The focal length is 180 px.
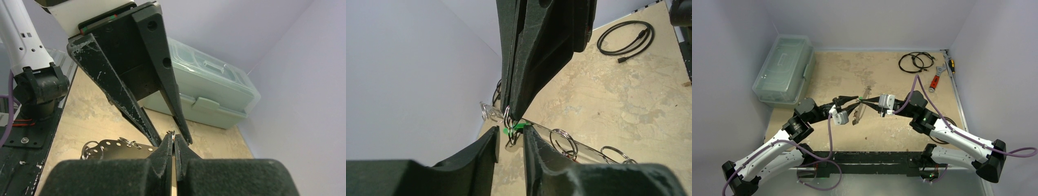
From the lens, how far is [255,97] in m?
0.672

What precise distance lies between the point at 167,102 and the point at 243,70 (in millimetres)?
787

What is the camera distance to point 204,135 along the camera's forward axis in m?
0.694

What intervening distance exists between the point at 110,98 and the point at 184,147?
8.1 centimetres

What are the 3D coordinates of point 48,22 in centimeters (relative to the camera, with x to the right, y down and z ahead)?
(-43.3, -26.3, 59.2)

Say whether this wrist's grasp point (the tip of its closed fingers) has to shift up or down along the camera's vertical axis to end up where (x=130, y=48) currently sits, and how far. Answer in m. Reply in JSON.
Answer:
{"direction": "up", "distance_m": 0.070}

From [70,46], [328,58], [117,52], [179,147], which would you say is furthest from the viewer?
[328,58]

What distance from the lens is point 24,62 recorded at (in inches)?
13.42

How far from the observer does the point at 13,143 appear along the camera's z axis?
0.374 m

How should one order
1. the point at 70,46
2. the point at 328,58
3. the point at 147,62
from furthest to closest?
the point at 328,58, the point at 147,62, the point at 70,46

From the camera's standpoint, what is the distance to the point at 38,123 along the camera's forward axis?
0.425 metres

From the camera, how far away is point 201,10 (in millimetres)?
638

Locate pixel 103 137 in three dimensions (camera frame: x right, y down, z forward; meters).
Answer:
(-0.202, 0.105, 0.489)

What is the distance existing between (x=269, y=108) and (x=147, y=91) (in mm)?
705

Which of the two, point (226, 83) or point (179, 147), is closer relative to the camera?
point (179, 147)

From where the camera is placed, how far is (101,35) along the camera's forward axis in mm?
135

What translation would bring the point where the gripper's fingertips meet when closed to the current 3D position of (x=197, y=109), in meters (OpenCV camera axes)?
(0.079, 0.008, 0.497)

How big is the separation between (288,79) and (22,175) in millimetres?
873

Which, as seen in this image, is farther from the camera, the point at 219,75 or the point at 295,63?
the point at 295,63

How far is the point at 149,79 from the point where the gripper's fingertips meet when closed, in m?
0.067

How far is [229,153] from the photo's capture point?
2.249 ft

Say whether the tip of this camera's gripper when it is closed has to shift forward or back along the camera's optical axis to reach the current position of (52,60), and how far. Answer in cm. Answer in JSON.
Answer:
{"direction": "forward", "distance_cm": 23.9}

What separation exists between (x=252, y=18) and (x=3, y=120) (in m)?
0.841

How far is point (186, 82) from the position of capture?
580 millimetres

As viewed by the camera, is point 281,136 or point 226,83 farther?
point 281,136

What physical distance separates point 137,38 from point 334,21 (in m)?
0.782

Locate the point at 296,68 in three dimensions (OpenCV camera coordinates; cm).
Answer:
(47.4, -12.6, 69.2)
